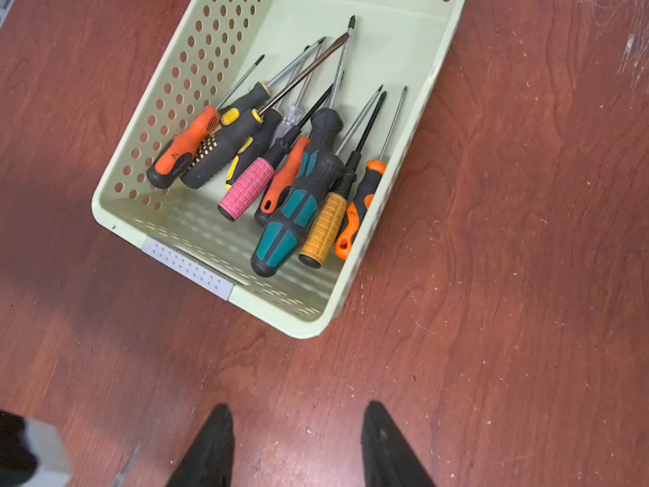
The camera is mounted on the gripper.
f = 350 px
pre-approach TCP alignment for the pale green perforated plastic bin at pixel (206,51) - left by 0.096 meters, then up by 0.077 meters
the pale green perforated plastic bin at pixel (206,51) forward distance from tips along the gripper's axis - 0.307 meters
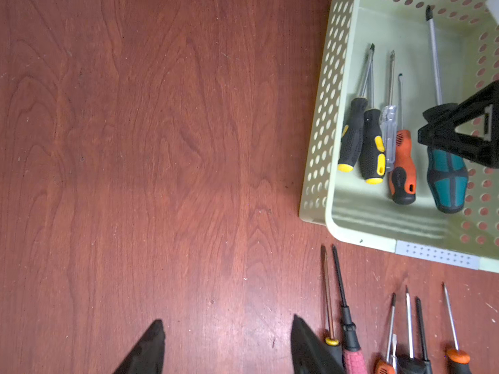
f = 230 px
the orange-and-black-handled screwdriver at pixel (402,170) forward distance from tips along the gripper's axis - 0.190 meters
